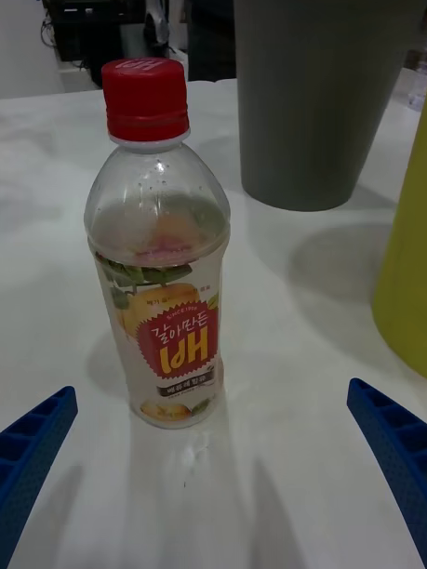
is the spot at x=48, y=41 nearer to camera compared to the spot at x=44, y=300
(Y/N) N
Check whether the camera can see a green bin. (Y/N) Y
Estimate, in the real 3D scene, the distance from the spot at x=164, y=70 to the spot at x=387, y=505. 0.251 m
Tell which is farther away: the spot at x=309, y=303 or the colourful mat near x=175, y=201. I can't see the colourful mat here.
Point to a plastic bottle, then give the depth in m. x=163, y=258, 0.151 m
